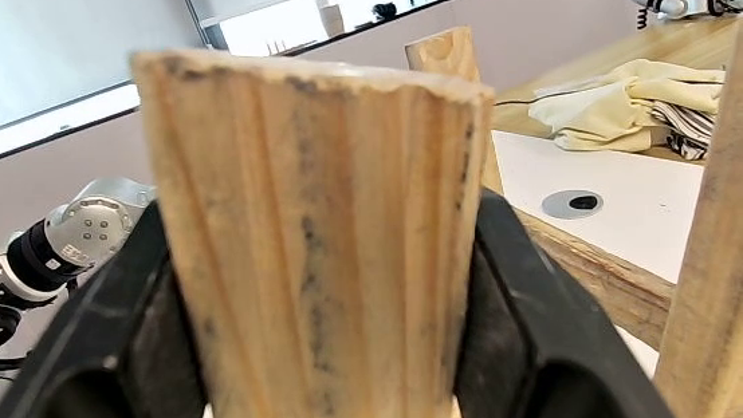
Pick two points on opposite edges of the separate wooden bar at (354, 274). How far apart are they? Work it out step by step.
Real span ≈ 4.5 cm
Edges: (173, 258), (466, 284)
Span in pixels = sqrt((466 - 173)^2 + (284 - 258)^2) = 294 px
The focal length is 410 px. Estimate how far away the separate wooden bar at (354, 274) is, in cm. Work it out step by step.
Depth = focal length * real span / span in pixels = 410 * 4.5 / 294 = 6.3 cm
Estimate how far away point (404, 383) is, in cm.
6.7
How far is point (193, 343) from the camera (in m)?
0.06
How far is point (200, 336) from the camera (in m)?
0.06
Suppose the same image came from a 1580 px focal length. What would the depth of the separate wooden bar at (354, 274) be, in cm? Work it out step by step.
Depth = focal length * real span / span in pixels = 1580 * 4.5 / 294 = 24.2 cm
